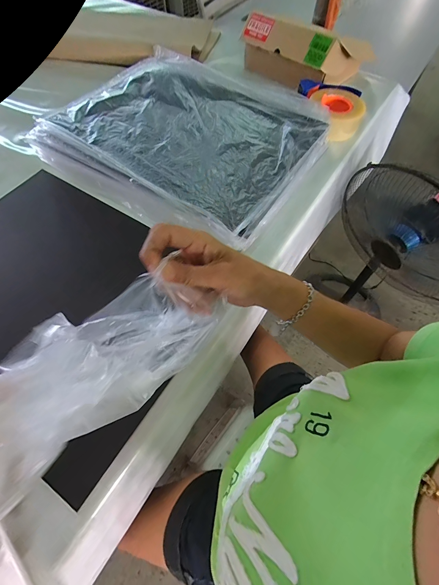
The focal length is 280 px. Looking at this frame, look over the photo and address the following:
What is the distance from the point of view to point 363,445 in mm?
200

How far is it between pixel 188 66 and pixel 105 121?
0.281 m

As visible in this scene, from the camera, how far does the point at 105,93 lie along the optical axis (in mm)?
689

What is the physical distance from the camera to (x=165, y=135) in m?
0.612

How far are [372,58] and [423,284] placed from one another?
66.8cm

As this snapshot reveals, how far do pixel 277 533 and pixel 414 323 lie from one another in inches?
61.42

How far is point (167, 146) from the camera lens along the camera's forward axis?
0.592 meters

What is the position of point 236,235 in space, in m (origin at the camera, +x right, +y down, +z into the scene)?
(0.029, -0.097, 0.479)

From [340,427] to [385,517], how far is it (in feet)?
0.241

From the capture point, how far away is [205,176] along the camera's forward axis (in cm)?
55.2

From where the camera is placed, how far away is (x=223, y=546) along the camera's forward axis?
0.226 metres

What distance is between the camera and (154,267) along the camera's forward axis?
0.224 meters

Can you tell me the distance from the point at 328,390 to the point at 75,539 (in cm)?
33.1

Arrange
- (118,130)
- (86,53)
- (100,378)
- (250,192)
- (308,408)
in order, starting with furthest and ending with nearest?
(86,53) > (118,130) > (250,192) > (308,408) > (100,378)

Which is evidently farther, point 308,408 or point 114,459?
point 114,459

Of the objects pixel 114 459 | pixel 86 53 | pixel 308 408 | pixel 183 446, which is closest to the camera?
pixel 308 408

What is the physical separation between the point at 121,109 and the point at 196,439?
1166mm

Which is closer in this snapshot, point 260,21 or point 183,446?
point 260,21

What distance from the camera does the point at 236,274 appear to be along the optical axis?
0.813 ft

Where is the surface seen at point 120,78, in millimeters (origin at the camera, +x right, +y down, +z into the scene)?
(-252, -546, 725)

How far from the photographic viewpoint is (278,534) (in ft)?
0.662

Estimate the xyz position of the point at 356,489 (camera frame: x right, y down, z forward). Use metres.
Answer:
(0.088, 0.127, 0.183)

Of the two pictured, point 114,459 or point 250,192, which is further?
point 250,192
